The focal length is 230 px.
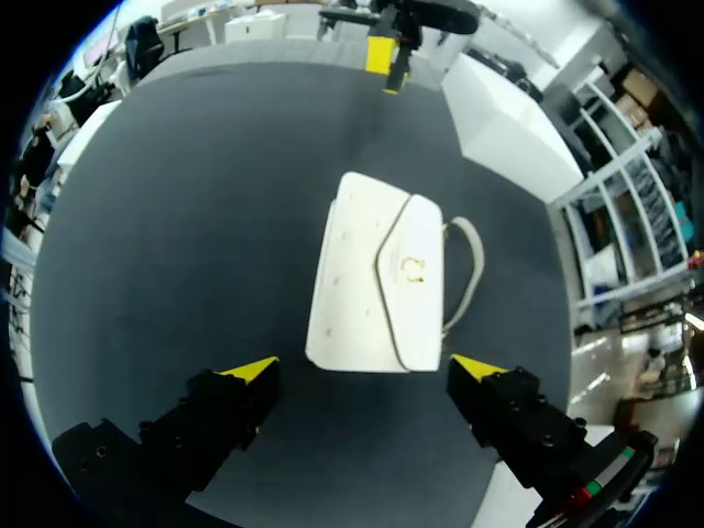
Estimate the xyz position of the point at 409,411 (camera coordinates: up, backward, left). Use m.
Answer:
(-0.167, -0.244, -0.056)

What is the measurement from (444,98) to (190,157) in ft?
2.064

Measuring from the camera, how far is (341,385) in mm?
235

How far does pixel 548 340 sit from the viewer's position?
342mm

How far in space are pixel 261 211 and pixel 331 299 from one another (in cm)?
15.6

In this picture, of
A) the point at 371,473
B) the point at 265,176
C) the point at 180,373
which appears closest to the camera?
the point at 180,373

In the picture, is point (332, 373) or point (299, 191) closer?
point (332, 373)

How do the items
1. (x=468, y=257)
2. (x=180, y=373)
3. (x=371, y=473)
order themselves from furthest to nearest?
(x=468, y=257)
(x=371, y=473)
(x=180, y=373)

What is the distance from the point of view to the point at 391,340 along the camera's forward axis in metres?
0.206

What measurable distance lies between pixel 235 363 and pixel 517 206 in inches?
22.45

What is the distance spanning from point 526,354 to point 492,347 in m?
0.096

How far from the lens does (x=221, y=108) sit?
0.987 feet

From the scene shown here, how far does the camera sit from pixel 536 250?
1.297 feet

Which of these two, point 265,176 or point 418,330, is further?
point 265,176

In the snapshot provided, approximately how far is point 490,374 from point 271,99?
508 mm

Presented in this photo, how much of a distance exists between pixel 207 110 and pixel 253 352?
44.6cm

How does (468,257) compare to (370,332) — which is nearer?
(370,332)

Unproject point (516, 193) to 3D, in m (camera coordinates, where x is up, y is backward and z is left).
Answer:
(0.186, -0.431, -0.352)

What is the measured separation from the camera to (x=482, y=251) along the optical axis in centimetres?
33.9

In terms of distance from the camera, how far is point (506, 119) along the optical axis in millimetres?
297

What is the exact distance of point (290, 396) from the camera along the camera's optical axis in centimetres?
21.7

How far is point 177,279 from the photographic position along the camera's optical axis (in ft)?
0.701

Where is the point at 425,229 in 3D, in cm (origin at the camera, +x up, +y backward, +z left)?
(5.0, -25.2, -6.9)
